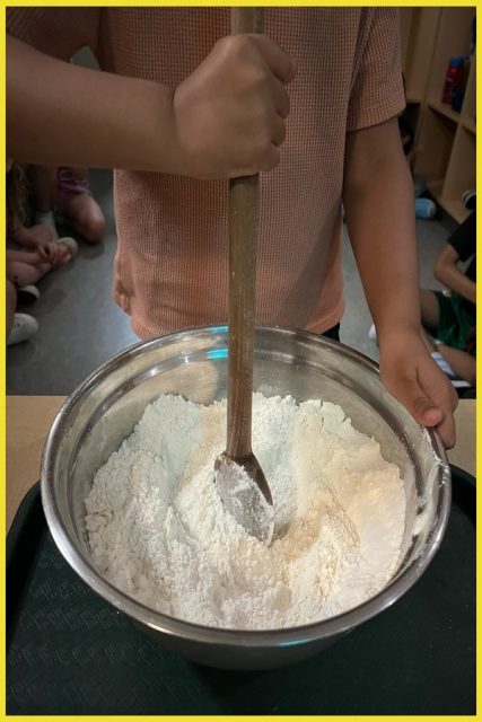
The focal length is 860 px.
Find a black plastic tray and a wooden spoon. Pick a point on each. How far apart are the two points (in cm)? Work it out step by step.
Black plastic tray: at (159, 680), depth ≈ 58.4 cm
Wooden spoon: at (242, 310), depth ≈ 57.8 cm
Offset in the image plane ≈ 25.7 cm
Depth offset = 58.4 − 57.8 = 0.6 cm
Total distance = √(offset in the image plane² + depth offset²) = √(25.7² + 0.6²) = 25.7 cm
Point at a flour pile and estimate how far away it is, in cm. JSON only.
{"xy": [212, 549], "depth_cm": 61.7}
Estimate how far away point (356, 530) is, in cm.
62.3
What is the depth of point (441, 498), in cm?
56.6
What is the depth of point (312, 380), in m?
0.699
